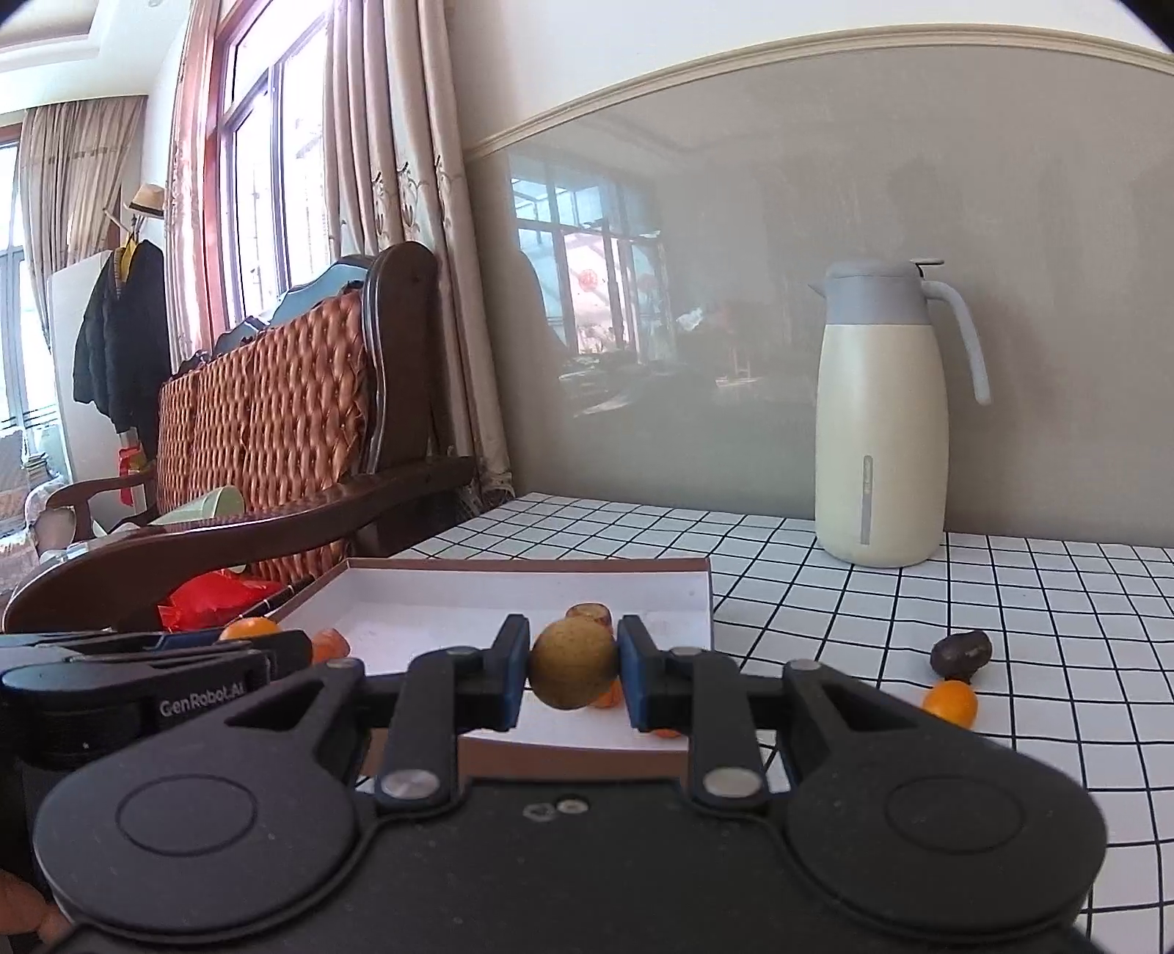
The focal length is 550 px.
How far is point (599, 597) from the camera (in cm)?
42.3
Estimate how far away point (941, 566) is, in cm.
41.0
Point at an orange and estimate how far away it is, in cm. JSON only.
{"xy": [952, 700], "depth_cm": 22.1}
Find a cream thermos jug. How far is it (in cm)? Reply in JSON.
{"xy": [882, 419], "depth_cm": 39.6}
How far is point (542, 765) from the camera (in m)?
0.23
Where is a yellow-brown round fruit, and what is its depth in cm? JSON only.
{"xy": [572, 654], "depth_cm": 12.0}
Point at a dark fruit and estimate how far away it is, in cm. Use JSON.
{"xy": [960, 654], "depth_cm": 25.7}
